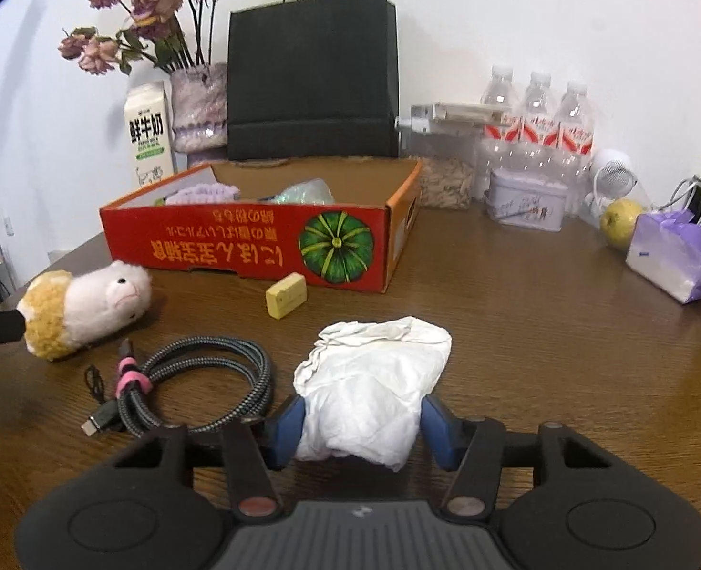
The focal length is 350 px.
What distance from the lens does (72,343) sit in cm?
19.8

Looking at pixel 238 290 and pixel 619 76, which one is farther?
pixel 619 76

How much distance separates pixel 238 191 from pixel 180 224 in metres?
0.13

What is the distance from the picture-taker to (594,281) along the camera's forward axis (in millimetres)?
295

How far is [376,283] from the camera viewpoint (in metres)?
0.27

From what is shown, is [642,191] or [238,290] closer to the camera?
[238,290]

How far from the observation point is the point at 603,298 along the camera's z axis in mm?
269

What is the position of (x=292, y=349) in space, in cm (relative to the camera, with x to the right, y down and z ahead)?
(-3.7, 4.0, 22.1)

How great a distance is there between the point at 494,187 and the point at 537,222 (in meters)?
0.07

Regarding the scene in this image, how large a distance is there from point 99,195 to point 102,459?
2.973 feet

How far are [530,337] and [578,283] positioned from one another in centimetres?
12.5

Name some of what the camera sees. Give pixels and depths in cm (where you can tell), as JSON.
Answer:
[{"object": "tin", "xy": [526, 206], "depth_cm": 41.7}, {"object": "coiled braided cable", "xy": [195, 380]}, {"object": "pear", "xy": [620, 222], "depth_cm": 34.7}, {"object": "purple bag", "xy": [673, 255]}, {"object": "small yellow block", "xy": [287, 294], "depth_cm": 24.8}, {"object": "crumpled white paper wad", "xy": [376, 385], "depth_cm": 12.9}]

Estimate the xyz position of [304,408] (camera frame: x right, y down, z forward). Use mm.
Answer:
(-17, 45, 125)

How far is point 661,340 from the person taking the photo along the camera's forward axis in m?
0.21

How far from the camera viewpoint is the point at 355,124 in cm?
44.9

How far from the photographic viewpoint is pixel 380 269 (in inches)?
10.40

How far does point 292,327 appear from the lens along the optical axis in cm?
24.2

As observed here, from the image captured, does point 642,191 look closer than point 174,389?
No
